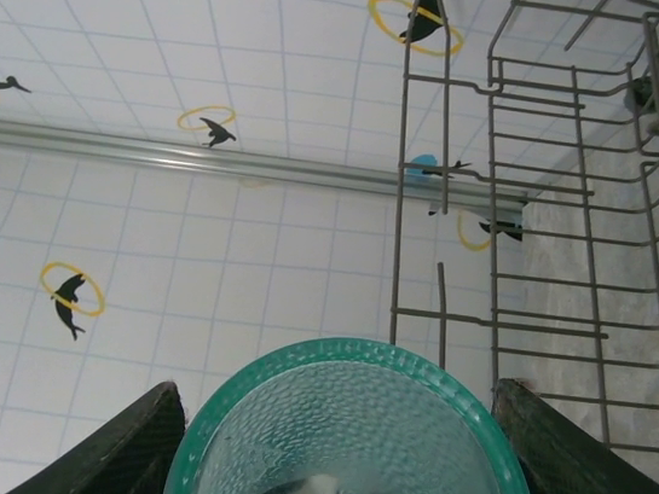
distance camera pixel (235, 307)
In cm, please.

~71.6 cm.

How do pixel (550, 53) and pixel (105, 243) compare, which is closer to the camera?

Pixel (550, 53).

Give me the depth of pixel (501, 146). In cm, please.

~64.4 cm.

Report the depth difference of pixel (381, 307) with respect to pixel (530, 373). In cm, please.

~9.8 cm.

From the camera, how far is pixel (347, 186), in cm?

~75.2 cm.

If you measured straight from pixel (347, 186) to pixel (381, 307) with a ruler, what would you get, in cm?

~19.6 cm.

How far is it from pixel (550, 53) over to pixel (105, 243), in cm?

~65.4 cm.

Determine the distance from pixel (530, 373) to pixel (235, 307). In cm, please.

~42.5 cm.

